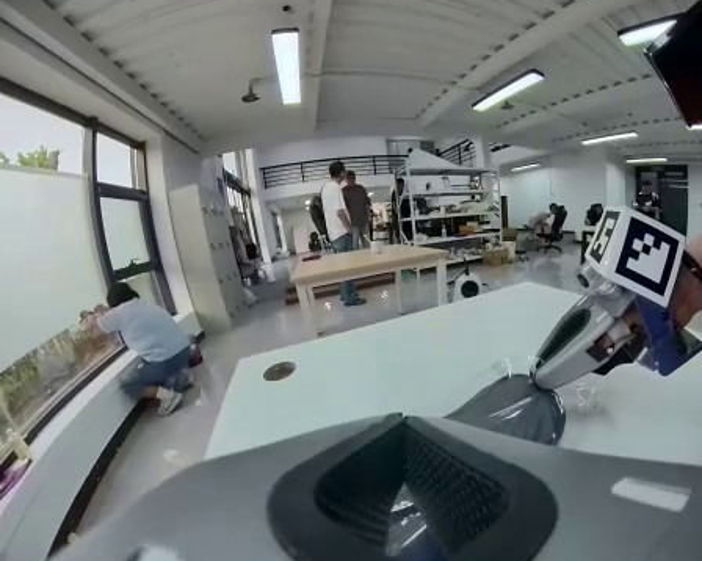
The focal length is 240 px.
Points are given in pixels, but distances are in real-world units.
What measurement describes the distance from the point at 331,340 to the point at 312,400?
6.74 inches

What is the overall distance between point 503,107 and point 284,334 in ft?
15.150

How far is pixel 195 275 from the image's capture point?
113.05 inches

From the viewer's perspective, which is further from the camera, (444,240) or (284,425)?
(444,240)

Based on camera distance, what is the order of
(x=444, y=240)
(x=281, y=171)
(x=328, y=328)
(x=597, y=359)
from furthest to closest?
1. (x=281, y=171)
2. (x=444, y=240)
3. (x=328, y=328)
4. (x=597, y=359)

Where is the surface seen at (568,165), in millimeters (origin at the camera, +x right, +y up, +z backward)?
(5369, 3187, -4212)

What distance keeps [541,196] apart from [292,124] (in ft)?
19.855

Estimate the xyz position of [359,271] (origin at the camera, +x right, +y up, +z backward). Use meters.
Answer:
(0.049, 0.051, -1.381)

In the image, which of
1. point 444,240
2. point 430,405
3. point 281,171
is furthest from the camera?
point 281,171

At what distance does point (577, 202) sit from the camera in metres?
4.222

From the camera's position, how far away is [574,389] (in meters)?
0.192

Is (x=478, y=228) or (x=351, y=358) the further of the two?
(x=478, y=228)

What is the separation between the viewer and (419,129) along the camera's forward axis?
405.1 centimetres

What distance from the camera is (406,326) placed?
48.2 cm

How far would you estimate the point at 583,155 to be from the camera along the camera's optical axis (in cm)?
387.4

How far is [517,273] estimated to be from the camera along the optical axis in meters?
3.250

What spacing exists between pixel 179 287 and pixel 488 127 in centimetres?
624.4

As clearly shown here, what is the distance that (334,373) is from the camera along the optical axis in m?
0.367

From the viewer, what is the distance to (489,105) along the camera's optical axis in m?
2.633

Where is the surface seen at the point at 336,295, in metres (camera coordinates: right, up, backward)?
(-0.236, -0.231, -3.717)

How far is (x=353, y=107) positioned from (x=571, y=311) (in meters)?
4.317

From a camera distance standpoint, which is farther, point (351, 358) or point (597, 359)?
point (351, 358)

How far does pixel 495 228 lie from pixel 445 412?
16.452 ft
